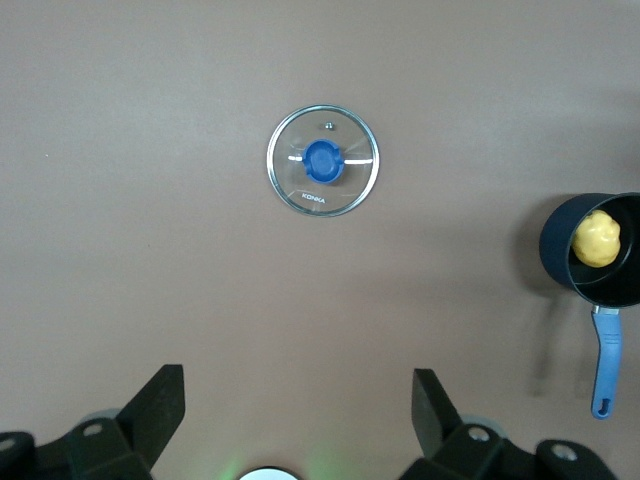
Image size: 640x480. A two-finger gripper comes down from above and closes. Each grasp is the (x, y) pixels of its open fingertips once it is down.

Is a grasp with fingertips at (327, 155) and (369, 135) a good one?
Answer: No

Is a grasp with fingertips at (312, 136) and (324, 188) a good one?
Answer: Yes

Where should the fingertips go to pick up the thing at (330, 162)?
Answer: [[297, 151], [347, 172]]

